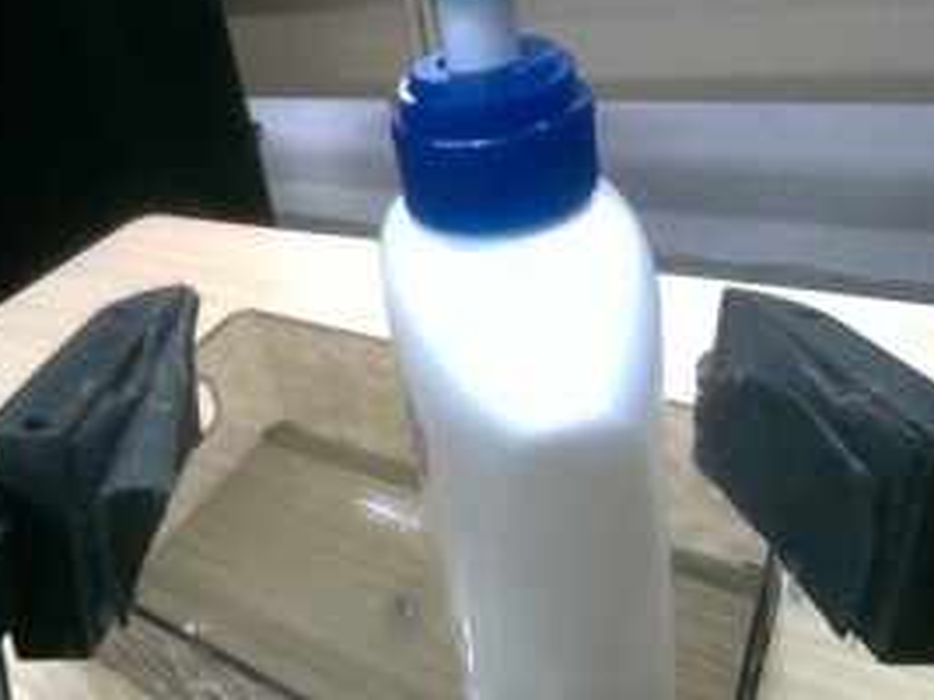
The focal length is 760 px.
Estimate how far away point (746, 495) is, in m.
0.09
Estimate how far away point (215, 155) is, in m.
1.50
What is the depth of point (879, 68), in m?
1.24
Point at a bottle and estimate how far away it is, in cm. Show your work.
Pixel: (519, 264)
Opposite edges: (387, 287), (652, 271)
Apparent size = sqrt((652 - 387)^2 + (287 - 271)^2) = 265 px
Physical size: about 4.5 cm
Depth = focal length * physical size / apparent size = 760 * 4.5 / 265 = 12.9 cm
